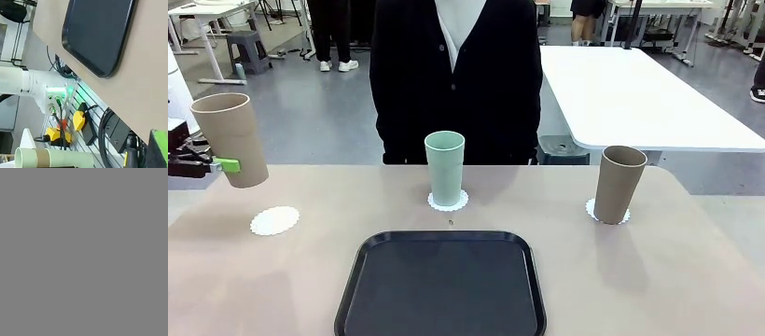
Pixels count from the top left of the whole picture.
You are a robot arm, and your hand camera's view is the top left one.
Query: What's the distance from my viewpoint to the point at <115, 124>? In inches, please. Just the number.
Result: 32.9
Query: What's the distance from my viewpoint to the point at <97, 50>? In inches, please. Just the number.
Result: 27.8
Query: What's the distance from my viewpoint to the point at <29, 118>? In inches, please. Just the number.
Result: 156.6
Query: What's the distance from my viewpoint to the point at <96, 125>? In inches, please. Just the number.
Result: 37.8
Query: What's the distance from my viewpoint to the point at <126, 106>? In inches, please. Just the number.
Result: 22.8
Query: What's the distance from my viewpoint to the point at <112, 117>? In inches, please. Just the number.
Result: 33.7
